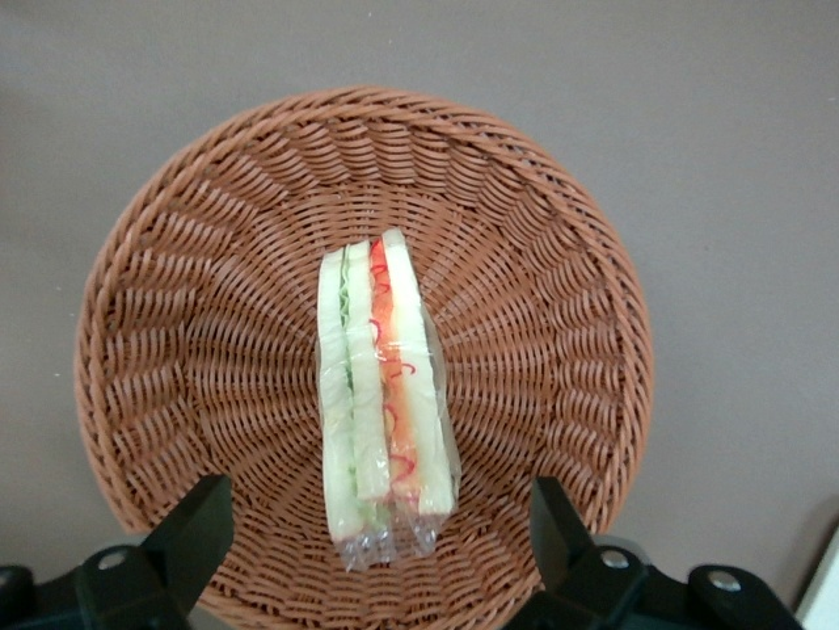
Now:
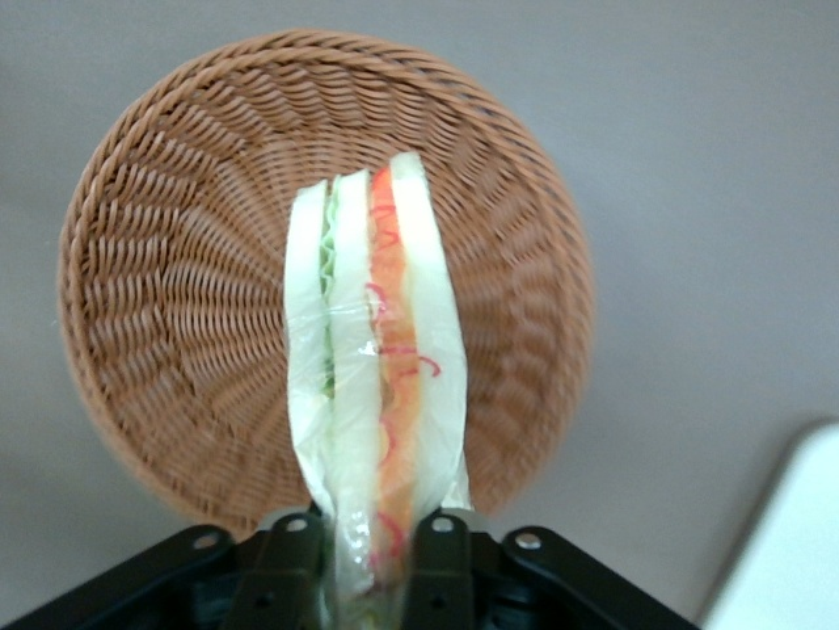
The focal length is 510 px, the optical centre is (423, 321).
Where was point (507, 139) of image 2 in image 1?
[573, 208]
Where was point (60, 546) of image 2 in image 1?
out of view
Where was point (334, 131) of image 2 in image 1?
[383, 188]
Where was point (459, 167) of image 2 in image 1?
[511, 230]
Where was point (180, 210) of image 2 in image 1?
[212, 261]
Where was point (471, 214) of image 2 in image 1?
[519, 278]
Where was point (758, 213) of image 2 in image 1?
[798, 287]
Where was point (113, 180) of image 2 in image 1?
[150, 228]
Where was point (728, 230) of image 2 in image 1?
[769, 303]
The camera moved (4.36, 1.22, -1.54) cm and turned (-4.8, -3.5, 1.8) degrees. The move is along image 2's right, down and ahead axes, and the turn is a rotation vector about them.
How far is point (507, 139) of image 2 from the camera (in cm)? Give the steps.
In image 1: (573, 208)
Lens distortion: small
Corrected for the turn = (573, 208) rotated by (4.8, 3.5, -1.8) degrees = (607, 154)
Disparity in x = 607 − 507 = 100 px
Pixels from centre = 607 − 423 = 184 px
Depth = (focal length × move right − pixels from centre × move ahead) / disparity = (510 × 4.36 − 184 × (-1.54)) / 100 = (2223.6 − (-283.36)) / 100 = 2506.96 / 100 = 25.1 cm
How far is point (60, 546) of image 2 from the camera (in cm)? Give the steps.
In image 1: out of view, so can't triangulate
Depth by eye ≈ 36.9 cm
